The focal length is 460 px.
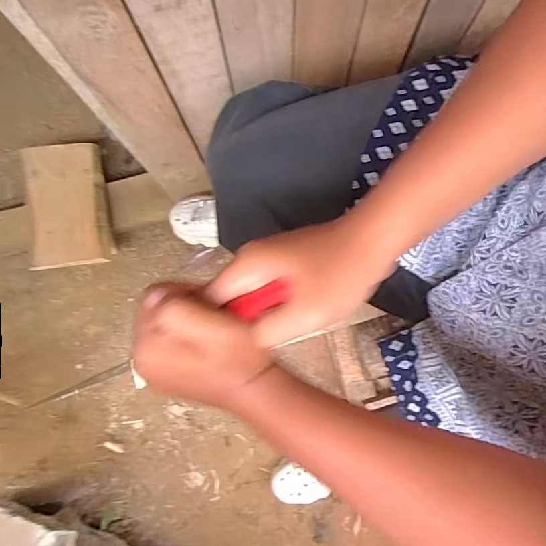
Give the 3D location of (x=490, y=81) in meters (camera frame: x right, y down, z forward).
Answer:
(0.129, -0.113, 0.271)

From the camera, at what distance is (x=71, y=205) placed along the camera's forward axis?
112.1cm

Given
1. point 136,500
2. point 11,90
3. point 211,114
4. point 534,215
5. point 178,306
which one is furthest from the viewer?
point 11,90

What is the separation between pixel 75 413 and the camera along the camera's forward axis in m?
1.144

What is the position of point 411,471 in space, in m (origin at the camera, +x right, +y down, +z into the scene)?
(0.077, 0.111, 0.255)

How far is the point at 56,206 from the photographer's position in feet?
3.643

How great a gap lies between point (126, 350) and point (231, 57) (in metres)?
0.825

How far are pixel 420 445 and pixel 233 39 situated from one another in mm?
508

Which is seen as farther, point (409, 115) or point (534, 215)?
point (409, 115)

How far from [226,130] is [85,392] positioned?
0.916 m

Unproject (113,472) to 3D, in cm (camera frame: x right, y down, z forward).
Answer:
(-39.9, 49.9, 114.2)

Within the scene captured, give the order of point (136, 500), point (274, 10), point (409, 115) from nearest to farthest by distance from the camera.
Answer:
point (409, 115)
point (274, 10)
point (136, 500)

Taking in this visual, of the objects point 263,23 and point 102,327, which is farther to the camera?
point 102,327

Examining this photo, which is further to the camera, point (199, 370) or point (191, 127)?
point (191, 127)

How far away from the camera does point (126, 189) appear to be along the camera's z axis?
1179mm

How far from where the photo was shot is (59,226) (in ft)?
3.571

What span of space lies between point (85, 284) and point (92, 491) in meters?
0.516

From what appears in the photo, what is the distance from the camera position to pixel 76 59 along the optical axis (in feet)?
1.703

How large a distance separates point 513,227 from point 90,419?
110.9 centimetres

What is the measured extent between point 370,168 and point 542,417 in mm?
240

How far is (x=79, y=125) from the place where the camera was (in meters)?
1.347

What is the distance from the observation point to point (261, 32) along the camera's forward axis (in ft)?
1.861

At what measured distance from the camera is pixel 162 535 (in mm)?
1116
